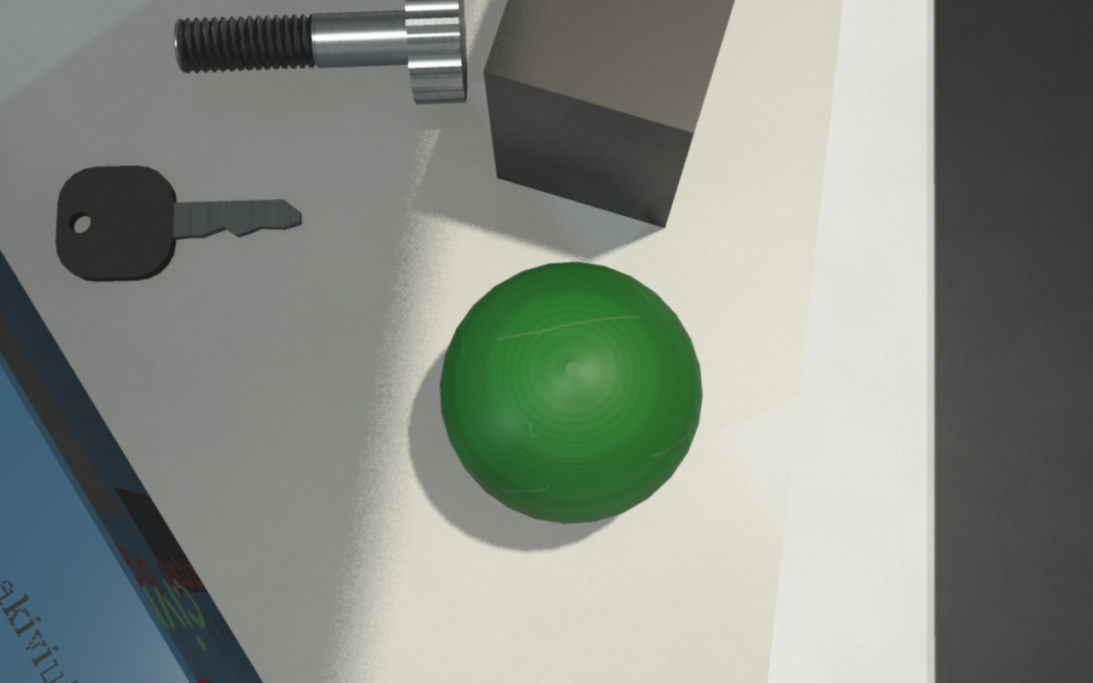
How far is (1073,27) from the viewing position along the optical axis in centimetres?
128.3

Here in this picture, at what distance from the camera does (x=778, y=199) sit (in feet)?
0.798

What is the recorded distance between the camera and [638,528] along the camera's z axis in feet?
0.760

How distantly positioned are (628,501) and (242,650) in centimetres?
7.4

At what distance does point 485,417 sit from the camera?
198mm

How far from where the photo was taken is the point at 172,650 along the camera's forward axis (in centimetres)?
19.0

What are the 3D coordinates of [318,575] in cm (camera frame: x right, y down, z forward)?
(-4.0, 4.1, 23.0)

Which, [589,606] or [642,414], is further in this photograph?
[589,606]

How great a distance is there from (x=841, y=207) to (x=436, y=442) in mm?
94

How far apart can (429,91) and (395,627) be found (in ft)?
0.311

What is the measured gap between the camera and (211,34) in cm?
23.3

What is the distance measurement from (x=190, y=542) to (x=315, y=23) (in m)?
0.095

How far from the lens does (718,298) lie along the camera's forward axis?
0.240m

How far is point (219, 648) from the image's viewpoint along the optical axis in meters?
0.213

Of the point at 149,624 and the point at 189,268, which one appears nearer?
the point at 149,624

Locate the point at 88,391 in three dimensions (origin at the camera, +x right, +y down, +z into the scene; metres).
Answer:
(-0.083, 0.009, 0.237)
